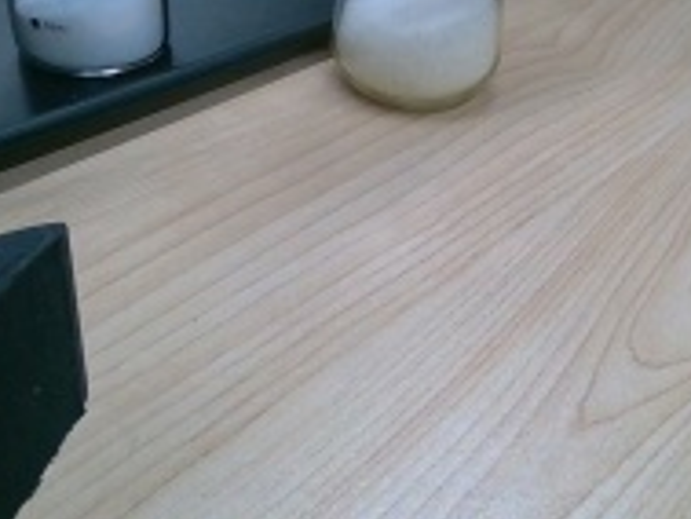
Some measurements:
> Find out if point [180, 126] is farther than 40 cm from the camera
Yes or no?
no
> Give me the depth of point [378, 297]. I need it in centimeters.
I'd say 22.5 cm.
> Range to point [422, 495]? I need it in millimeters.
Estimated at 176 mm.
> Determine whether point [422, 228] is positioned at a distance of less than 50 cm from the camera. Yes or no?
yes
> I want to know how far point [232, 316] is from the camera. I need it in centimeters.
21.7 cm.
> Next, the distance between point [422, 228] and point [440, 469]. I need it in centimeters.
Roughly 8.9 cm.
